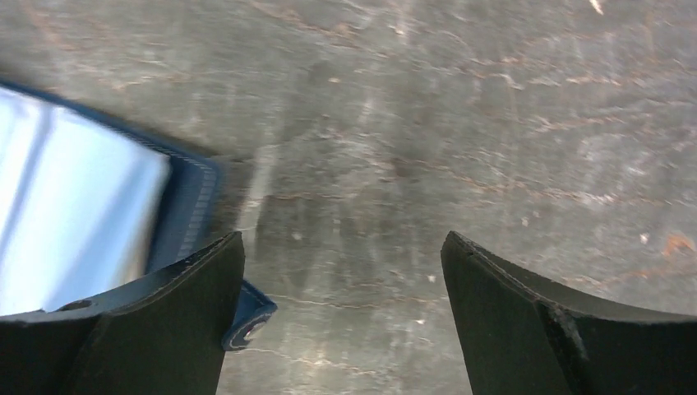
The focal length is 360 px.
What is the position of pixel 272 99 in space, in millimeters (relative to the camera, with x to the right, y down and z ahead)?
(-34, -46, 163)

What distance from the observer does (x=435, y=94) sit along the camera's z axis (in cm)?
17.1

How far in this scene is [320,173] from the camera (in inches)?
6.68

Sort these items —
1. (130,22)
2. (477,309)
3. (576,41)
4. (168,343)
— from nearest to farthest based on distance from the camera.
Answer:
1. (168,343)
2. (477,309)
3. (130,22)
4. (576,41)

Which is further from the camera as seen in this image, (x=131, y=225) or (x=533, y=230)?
(x=533, y=230)

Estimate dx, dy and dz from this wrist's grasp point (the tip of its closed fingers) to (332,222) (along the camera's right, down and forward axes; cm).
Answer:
(-0.5, -0.5, 2.4)

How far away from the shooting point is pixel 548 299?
3.09 inches

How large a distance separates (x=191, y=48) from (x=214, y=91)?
2.1 centimetres

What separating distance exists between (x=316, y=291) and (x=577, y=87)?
16.8 centimetres

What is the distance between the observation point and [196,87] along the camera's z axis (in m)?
0.16

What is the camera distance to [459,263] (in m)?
0.13

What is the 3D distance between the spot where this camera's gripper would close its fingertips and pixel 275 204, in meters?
0.04

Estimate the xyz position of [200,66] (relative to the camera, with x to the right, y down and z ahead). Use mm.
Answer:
(-65, -59, 158)

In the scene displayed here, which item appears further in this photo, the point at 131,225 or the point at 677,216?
the point at 677,216

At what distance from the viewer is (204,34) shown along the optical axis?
156 mm

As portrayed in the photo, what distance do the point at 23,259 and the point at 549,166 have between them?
252 millimetres

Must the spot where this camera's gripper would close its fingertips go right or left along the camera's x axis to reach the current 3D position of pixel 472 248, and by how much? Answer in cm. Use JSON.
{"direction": "right", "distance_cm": 4.5}

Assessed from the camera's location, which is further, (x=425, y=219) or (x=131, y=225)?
(x=425, y=219)

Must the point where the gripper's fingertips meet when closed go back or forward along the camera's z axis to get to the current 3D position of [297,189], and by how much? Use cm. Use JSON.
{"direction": "forward", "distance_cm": 2.0}

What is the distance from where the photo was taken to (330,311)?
17.9 cm

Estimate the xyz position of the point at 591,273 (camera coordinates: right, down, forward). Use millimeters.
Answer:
(134, 41, 194)

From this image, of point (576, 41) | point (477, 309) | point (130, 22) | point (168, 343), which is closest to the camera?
point (168, 343)

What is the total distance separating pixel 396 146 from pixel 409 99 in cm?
2.3

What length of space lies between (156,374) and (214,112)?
0.11 metres

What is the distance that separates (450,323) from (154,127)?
0.17 meters

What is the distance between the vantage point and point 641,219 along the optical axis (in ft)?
0.63

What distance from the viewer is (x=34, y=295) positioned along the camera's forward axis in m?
0.16
